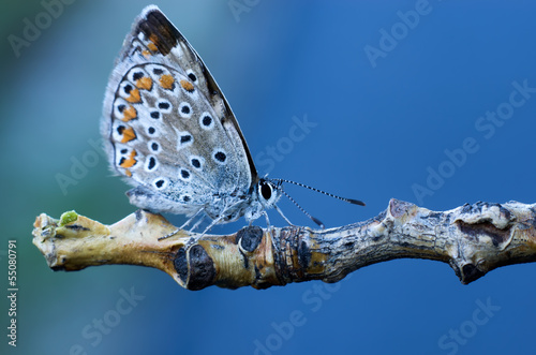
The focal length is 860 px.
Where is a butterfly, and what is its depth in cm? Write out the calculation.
Position in the image: (180, 132)
Opposite edges: (124, 40), (234, 220)
Size in the image = √((234 - 124)² + (220 - 40)²) = 211 px
Real size ≈ 1.4 cm
Depth = focal length · real size / size in the image = 860 · 1.4 / 211 = 5.7 cm
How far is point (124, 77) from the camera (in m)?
0.057
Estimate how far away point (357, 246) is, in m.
0.046
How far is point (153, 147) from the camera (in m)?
0.056
